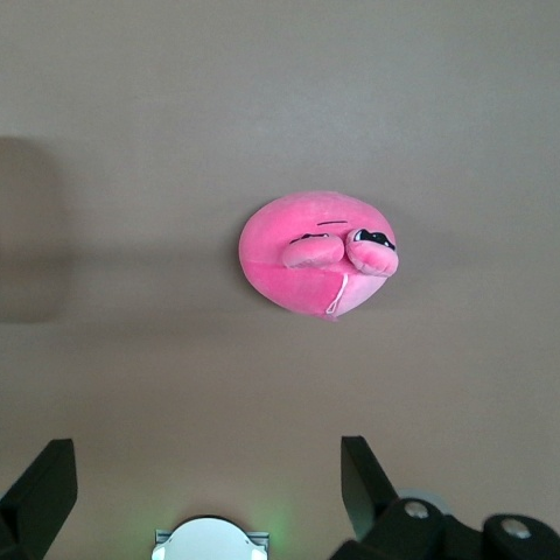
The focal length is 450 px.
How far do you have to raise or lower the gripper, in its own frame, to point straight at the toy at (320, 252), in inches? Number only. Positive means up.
2.2
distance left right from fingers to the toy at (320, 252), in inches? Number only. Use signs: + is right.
3.6
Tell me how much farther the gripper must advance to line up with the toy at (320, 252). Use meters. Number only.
0.282
